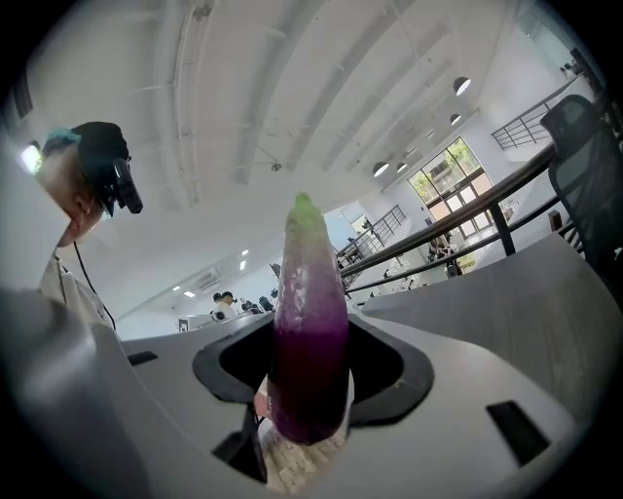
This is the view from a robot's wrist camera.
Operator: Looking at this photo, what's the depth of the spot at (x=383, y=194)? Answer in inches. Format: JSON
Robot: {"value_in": 257.5}
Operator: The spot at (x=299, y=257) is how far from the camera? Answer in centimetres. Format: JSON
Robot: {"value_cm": 8.7}
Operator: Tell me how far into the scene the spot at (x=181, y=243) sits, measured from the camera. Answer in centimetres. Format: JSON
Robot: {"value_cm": 205.1}
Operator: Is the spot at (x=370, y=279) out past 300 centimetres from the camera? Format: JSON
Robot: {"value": true}
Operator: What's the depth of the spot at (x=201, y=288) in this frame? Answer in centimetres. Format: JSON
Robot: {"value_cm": 511.3}
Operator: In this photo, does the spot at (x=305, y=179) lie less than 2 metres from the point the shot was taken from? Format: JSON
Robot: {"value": false}
